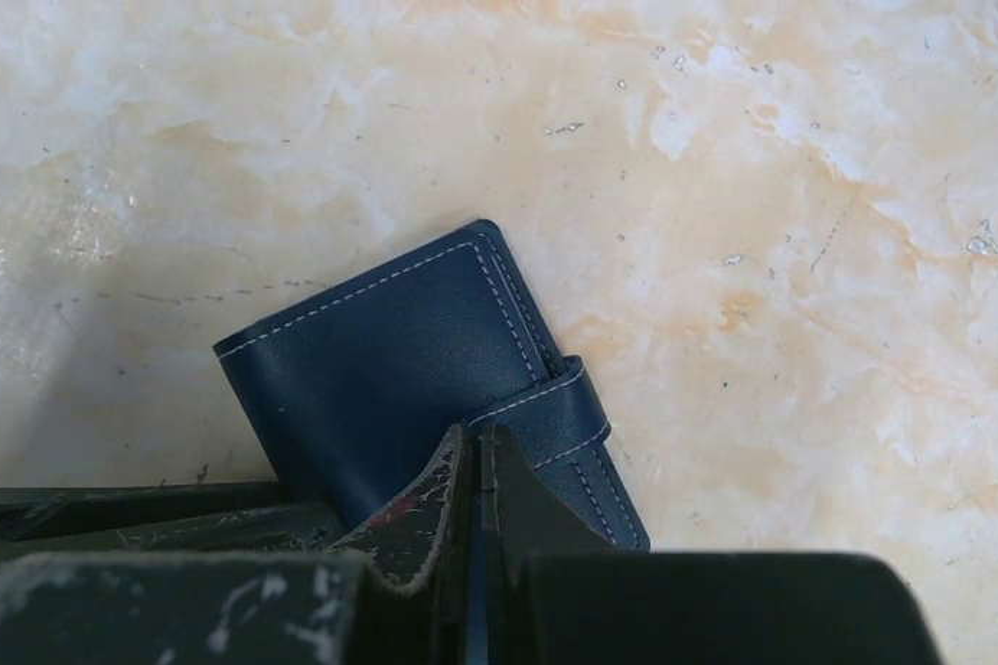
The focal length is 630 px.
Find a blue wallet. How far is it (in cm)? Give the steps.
Location: (414, 352)
Edge pixels: (315, 498), (586, 373)
Size in pixels = √((586 - 315)² + (498 - 373)²) = 298 px
Real size ≈ 7.4 cm
Distance = focal length × real size / size in pixels = 630 × 7.4 / 298 = 15.6 cm
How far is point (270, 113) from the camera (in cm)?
16.0
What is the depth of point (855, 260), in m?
0.190
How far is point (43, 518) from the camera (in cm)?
11.0
